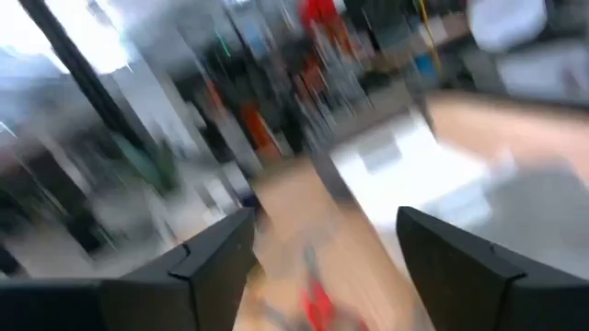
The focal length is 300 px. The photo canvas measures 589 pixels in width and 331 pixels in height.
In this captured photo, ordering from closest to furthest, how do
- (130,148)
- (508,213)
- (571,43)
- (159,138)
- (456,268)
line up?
1. (456,268)
2. (508,213)
3. (130,148)
4. (159,138)
5. (571,43)

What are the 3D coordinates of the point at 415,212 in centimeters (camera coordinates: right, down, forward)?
(4.0, 1.5, 9.6)

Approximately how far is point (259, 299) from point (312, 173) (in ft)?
0.96

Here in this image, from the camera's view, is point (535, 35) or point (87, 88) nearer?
point (87, 88)

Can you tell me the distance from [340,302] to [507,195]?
0.587 ft

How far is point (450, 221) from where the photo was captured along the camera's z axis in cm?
25.6

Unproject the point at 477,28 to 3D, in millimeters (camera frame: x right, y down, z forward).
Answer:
(1203, -900, 1919)

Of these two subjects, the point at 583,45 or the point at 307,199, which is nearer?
the point at 307,199

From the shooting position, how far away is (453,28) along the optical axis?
2.67 m

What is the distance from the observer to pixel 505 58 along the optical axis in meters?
1.68

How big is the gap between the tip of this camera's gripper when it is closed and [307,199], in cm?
39.0

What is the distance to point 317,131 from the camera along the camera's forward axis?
56.4 cm

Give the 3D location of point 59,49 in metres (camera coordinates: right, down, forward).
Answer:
(-0.562, -0.282, 0.706)

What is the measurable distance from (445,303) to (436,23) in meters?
2.76

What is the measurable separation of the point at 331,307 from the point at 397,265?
7.7cm

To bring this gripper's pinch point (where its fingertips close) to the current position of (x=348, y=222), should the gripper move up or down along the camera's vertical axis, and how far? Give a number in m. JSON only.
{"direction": "down", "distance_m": 0.055}

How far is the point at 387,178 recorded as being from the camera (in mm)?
439

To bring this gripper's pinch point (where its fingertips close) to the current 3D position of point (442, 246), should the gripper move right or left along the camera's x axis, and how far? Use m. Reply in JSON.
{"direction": "right", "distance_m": 0.029}

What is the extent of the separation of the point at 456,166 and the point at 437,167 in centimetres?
4.7

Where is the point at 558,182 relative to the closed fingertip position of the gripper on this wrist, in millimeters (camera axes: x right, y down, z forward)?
(207, -5, 132)

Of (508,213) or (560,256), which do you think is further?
(508,213)

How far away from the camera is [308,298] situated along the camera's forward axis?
30.7 cm

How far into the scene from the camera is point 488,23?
189.4 cm

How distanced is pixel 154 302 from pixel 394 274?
283 millimetres

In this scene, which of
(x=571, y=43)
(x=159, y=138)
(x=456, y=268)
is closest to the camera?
(x=456, y=268)

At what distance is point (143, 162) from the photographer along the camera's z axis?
0.63 m

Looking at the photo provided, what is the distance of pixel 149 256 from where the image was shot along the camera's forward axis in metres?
0.57
